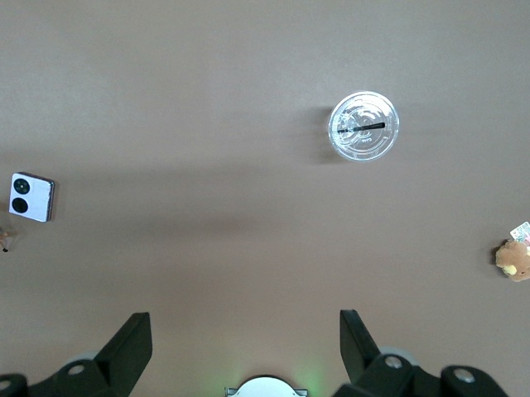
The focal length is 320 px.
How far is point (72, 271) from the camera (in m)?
0.680
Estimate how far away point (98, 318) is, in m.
0.705
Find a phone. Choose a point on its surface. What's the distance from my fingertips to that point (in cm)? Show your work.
Where the fingertips would meet: pixel (245, 316), depth ≈ 16.4 cm
Phone: pixel (31, 197), depth ≈ 62.2 cm
Forward = object depth − fingertip depth = 62.2 − 16.4 = 45.8 cm
Right of the fingertips ≈ -45.0 cm
Down from the fingertips ≈ -6.5 cm
Total distance = √(forward² + right² + down²) = √(45.8² + (-45.0)² + (-6.5)²) = 64.5 cm
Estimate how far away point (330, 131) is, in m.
0.464
